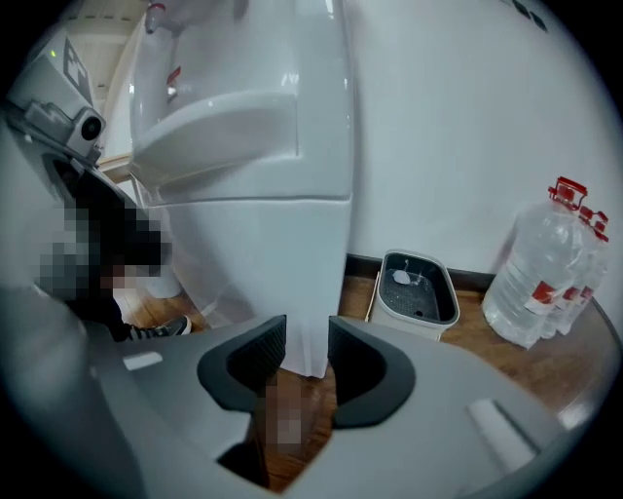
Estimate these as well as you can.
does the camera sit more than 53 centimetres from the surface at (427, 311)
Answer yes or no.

no

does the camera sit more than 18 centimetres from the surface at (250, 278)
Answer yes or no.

no

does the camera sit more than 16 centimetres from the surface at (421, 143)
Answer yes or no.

yes

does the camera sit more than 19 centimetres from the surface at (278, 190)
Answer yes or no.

no

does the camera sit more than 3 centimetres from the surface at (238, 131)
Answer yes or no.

yes

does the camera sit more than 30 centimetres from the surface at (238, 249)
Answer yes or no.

no

